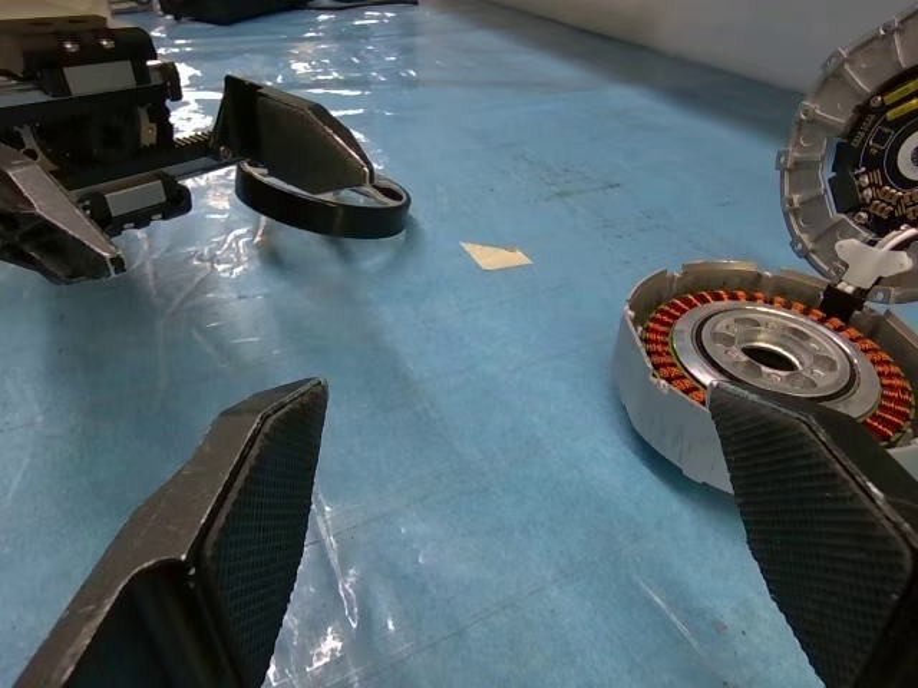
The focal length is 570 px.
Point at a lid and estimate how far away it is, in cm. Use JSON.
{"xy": [849, 161], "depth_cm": 19.3}
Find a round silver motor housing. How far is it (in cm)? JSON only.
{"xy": [674, 423], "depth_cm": 16.1}
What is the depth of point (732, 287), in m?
0.21
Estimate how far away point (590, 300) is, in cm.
24.9
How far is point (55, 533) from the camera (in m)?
0.15
